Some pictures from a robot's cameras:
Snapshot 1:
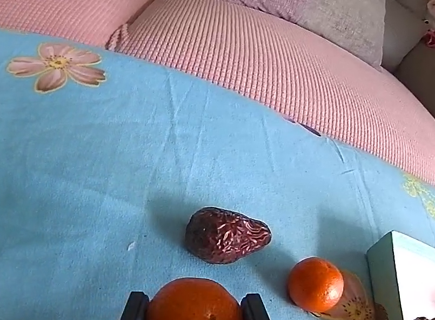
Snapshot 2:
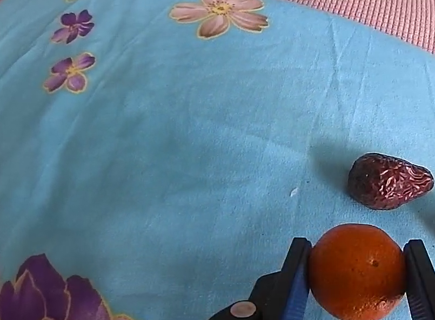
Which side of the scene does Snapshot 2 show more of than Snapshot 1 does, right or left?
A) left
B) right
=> A
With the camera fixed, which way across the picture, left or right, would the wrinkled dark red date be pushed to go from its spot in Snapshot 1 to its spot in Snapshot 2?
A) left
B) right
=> B
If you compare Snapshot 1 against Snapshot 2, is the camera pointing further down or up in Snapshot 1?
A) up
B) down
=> A
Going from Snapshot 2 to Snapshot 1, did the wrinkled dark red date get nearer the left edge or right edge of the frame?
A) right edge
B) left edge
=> B
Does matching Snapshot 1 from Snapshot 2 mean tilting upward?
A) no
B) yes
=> B
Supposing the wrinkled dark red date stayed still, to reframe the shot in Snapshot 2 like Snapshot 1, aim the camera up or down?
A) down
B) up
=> B
